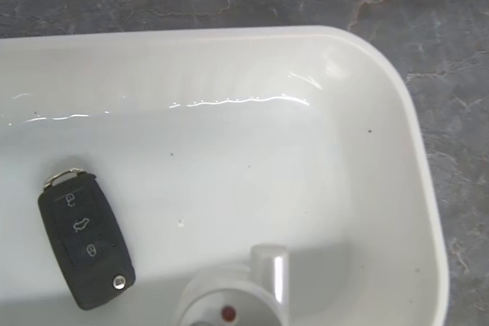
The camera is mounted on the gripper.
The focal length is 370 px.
If only the left half of the picture were kept, would the black key near (85, 237) be cropped out?
no
Would the black key near (85, 237) mostly fit inside a crop of the image's right half?
no
